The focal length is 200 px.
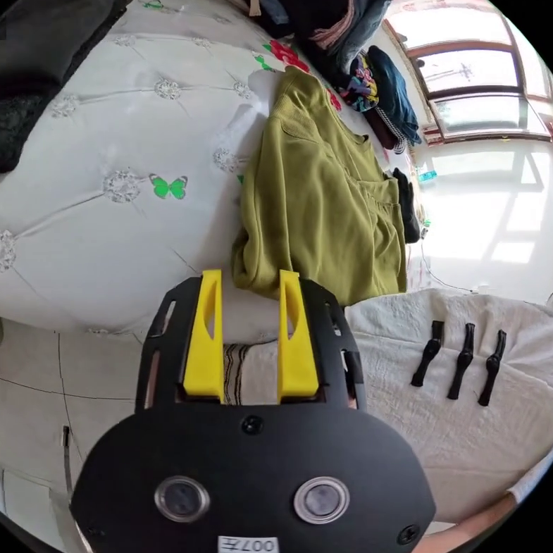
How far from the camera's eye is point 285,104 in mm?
238

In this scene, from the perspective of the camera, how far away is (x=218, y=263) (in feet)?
0.628

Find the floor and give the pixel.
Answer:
(500, 209)

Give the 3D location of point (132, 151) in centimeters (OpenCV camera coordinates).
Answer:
(-12.7, -11.4, 12.6)

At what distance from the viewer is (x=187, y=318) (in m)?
0.081

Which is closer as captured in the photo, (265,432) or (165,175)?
(265,432)

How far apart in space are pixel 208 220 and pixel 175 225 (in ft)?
0.115

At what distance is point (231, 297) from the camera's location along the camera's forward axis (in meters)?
0.202

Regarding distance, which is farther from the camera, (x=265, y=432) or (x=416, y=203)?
(x=416, y=203)

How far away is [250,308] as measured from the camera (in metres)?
0.222

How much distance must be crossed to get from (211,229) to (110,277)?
104 mm

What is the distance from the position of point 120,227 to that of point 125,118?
113mm

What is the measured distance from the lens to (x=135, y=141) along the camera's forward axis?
127mm

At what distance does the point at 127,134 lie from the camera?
0.392 feet

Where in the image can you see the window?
(473, 86)

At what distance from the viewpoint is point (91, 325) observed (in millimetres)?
118

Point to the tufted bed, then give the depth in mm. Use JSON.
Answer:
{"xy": [127, 139], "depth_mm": 121}

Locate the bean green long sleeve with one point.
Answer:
(320,203)

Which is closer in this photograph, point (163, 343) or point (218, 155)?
point (163, 343)

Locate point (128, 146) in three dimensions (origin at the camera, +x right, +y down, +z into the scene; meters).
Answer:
(-0.131, -0.118, 0.122)
